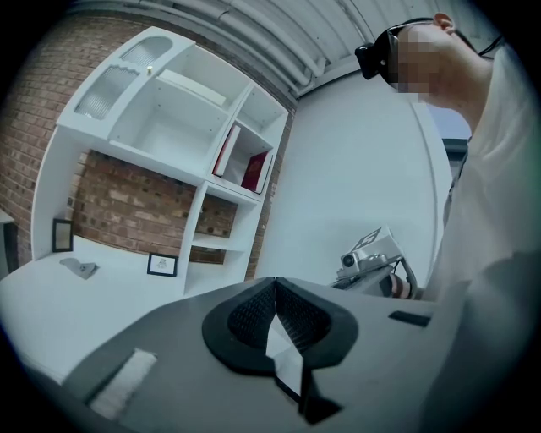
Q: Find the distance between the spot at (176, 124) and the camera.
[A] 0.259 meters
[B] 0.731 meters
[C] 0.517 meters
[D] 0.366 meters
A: C
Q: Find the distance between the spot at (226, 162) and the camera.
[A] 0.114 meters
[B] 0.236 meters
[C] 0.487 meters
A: C
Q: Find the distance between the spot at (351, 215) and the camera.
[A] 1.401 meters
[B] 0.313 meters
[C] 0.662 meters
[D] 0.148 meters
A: C
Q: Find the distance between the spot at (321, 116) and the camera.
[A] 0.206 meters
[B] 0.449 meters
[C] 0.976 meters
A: C
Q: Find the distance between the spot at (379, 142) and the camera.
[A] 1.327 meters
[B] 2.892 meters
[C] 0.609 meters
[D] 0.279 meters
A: C
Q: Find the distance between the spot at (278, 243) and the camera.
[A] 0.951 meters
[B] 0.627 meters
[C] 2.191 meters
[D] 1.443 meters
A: A
